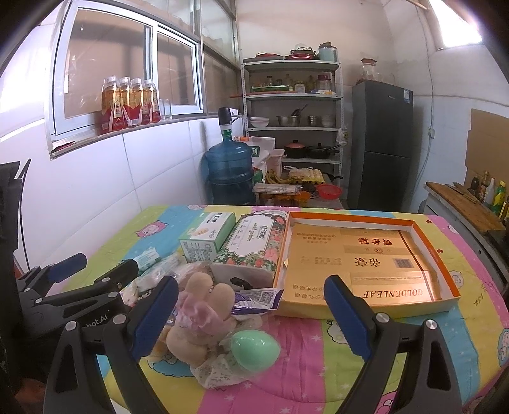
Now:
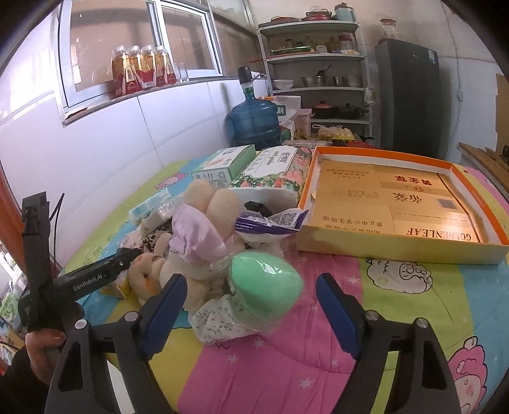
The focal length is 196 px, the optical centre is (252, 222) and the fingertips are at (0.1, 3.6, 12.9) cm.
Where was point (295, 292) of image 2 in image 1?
[275, 356]
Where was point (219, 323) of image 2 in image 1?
[220, 375]
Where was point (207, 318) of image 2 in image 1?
[210, 372]
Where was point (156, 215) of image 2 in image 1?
[148, 278]
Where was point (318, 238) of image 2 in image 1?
[290, 309]
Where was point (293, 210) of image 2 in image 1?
[271, 290]
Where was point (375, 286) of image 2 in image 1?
[333, 342]
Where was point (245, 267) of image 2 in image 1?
[241, 343]
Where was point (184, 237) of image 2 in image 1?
[191, 318]
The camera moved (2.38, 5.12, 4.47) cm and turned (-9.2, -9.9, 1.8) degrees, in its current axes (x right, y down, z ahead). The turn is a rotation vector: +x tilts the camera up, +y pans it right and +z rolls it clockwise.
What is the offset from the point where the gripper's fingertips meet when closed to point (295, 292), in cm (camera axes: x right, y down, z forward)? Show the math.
Match in image 1: (275, 356)
Lens distortion: too large to triangulate
Depth by eye ≈ 11.1 cm
Right of the camera ≈ 2.6 cm
Down from the camera ≈ 4.2 cm
From the fingertips = (right, down, depth) - fingertips = (2.6, 4.2, 11.1) - (0.1, 3.6, 12.9) = (2.5, 0.6, -1.8) cm
Between the fingers? maybe
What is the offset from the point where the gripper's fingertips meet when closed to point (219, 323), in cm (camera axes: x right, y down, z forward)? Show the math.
Match in image 1: (220, 375)
Lens distortion: too large to triangulate
Depth by eye ≈ 12.4 cm
Right of the camera ≈ -2.3 cm
Down from the camera ≈ 7.1 cm
From the fingertips = (right, down, depth) - fingertips = (-2.3, 7.1, 12.4) - (0.1, 3.6, 12.9) = (-2.4, 3.5, -0.5) cm
Between the fingers? no
